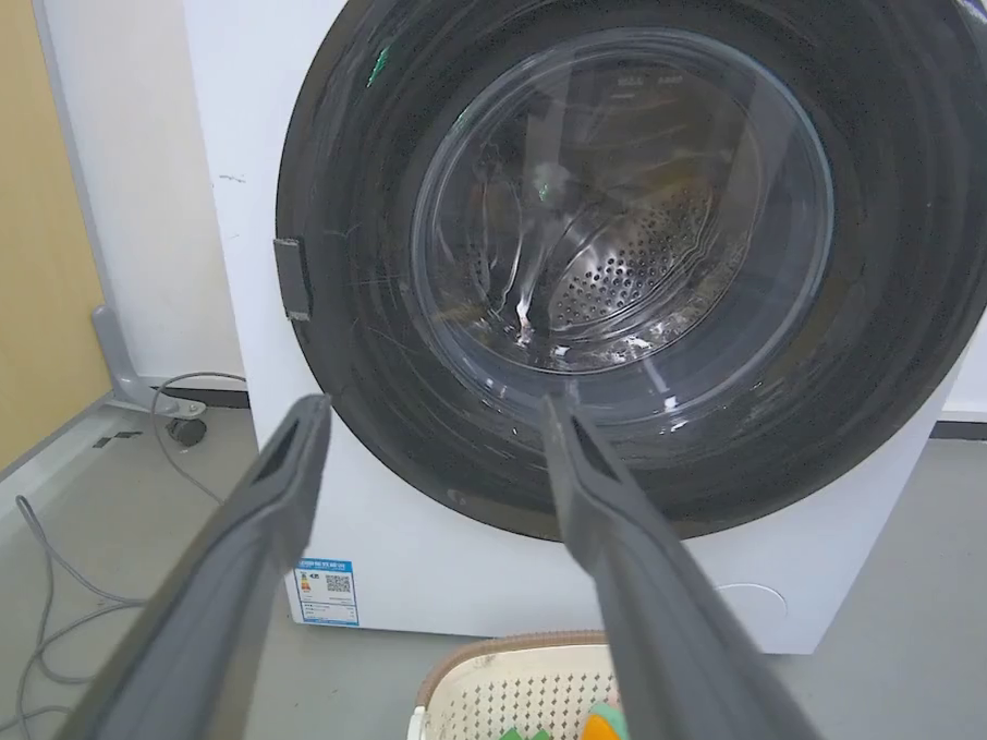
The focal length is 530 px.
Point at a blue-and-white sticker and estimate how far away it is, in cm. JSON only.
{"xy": [323, 575], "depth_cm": 59.4}
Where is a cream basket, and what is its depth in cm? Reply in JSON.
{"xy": [525, 682], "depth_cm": 49.6}
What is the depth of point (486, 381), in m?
0.49
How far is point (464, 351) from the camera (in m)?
0.48
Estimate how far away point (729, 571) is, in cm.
53.9
